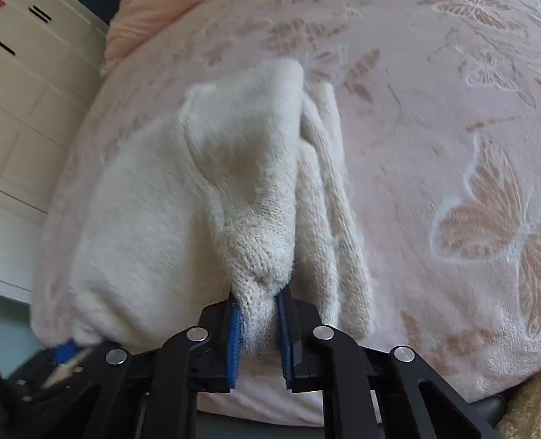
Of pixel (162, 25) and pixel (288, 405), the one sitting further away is pixel (162, 25).
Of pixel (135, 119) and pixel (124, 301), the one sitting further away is pixel (135, 119).
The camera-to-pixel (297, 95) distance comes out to 15.5 centimetres.
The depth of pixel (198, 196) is 15.5 centimetres.
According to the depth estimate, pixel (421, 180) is 15.6 centimetres from the camera.
